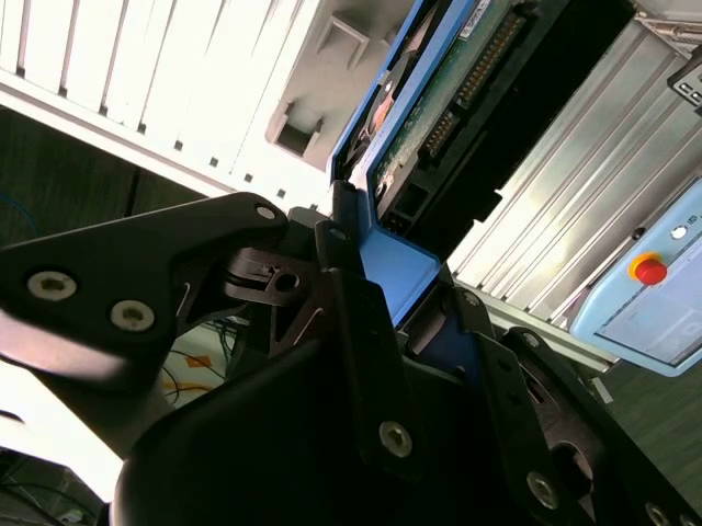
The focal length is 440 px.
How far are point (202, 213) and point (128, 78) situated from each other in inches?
16.38

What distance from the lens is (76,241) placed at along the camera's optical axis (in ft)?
0.245

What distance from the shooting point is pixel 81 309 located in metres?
0.064

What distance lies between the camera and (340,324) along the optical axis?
0.277 feet

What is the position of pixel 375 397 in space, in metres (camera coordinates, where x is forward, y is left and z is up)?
(0.072, -0.004, -0.023)

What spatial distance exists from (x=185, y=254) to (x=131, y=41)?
42.4cm

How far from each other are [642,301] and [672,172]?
0.155 meters

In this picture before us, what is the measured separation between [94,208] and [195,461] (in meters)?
1.573

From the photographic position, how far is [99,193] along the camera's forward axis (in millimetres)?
1364

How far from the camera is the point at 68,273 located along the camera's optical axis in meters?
0.069

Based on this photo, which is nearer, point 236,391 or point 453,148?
point 236,391

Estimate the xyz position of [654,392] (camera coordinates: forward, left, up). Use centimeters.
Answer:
(187.7, -132.9, -58.0)

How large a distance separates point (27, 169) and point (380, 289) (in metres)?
1.611

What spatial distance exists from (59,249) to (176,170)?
1.438 feet

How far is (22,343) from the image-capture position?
0.062 meters

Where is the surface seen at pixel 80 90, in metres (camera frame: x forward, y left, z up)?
(0.433, 0.272, 0.172)

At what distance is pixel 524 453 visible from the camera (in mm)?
76

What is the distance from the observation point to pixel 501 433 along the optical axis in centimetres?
7.8

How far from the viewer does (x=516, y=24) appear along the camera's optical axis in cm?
10.9

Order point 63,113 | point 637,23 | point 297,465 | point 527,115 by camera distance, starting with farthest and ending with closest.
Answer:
point 63,113 > point 637,23 > point 527,115 > point 297,465

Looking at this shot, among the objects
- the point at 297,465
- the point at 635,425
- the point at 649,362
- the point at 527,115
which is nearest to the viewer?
the point at 297,465

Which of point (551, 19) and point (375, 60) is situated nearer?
point (551, 19)

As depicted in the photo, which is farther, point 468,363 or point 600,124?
point 600,124
